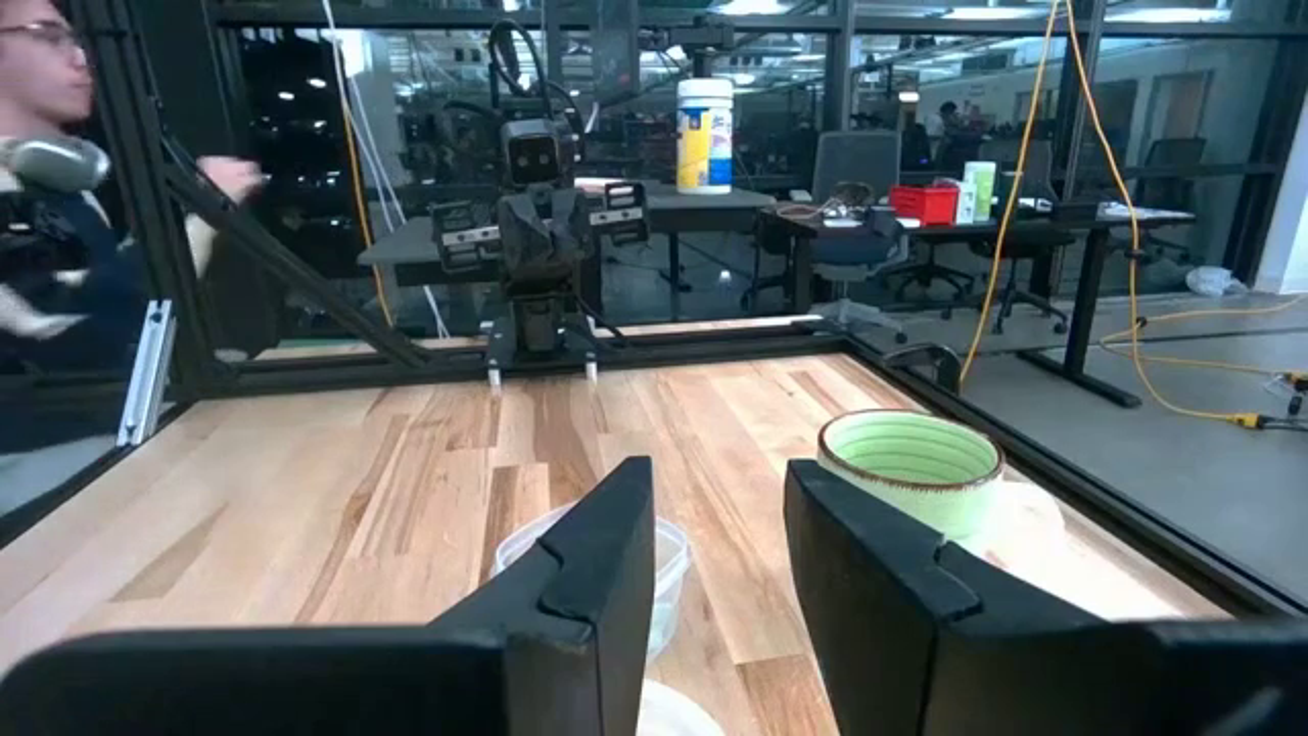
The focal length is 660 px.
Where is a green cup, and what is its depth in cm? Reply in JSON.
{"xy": [910, 456], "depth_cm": 36.4}
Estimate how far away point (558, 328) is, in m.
0.764
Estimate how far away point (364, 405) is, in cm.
66.6
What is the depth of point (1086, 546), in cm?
42.0
